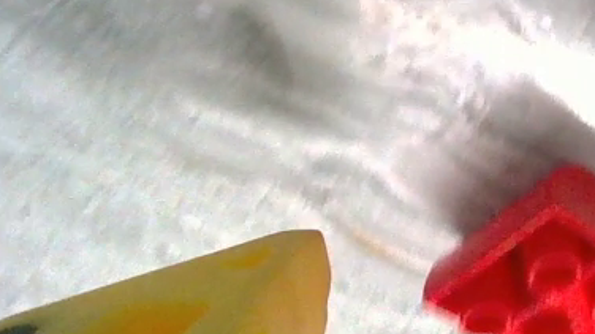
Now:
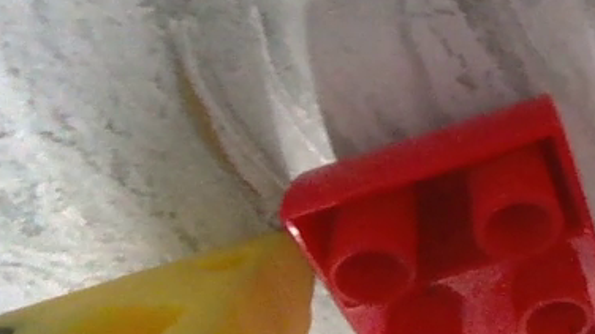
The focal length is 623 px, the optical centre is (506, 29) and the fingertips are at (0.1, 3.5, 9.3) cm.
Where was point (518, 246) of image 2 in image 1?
[558, 287]
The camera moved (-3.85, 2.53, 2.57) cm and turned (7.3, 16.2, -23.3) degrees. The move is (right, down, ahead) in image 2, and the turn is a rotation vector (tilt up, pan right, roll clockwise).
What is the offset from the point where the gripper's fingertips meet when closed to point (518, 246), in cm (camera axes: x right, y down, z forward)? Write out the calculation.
In image 1: (558, 287)
Lens distortion: small
Corrected for the turn = (558, 287) rotated by (-7.3, -16.2, 23.3) degrees = (245, 359)
Parallax in x = 245 - 518 = -273 px
Pixels from centre = 245 - 506 = -261 px
Depth = (focal length × move right - pixels from centre × move ahead) / parallax = (623 × (-3.85) - (-261) × 2.57) / (-273) = (-2398.55 - (-670.77)) / (-273) = -1727.78 / (-273) = 6.3 cm
Right of the camera = (x - centre x) × depth / focal length = (518 - 506) × 6.3 / 623 = 0.1 cm
Down from the camera = (y - centre y) × depth / focal length = (246 - 29) × 6.3 / 623 = 2.2 cm
Offset = (right, down, depth) - fingertips = (0.1, 2.2, 6.3) - (0.1, 3.5, 9.3) = (0.0, -1.3, -3.0) cm
Between the fingers? no
